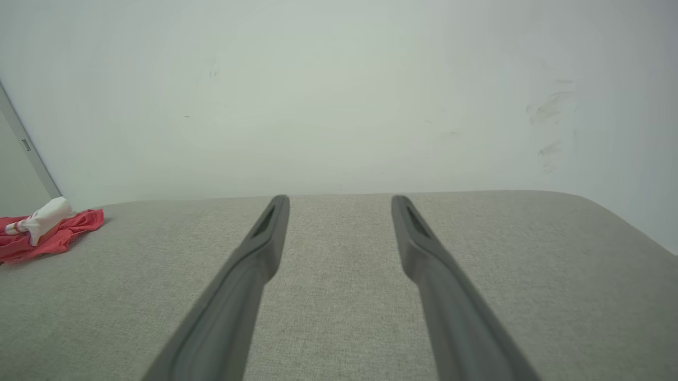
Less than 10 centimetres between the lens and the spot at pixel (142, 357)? No
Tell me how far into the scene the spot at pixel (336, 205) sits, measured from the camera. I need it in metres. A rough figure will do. 0.46 metres from the camera.
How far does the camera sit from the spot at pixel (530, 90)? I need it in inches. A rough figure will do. Approximately 21 inches.
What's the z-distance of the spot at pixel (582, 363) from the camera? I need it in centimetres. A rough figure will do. It's about 19 centimetres away.
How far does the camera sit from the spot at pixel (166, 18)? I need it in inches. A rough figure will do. The spot at pixel (166, 18) sits about 22 inches away.
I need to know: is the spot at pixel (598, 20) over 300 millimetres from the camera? Yes
